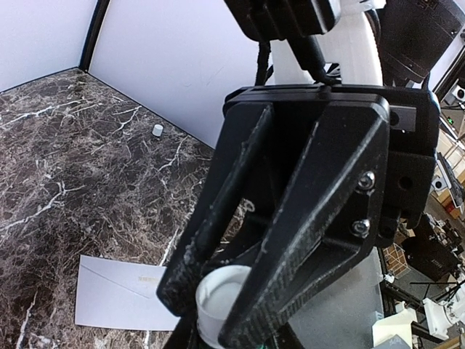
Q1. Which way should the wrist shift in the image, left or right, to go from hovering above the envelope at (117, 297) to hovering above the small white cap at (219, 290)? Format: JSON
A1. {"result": "right"}

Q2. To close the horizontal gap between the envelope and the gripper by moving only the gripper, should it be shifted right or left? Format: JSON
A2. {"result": "left"}

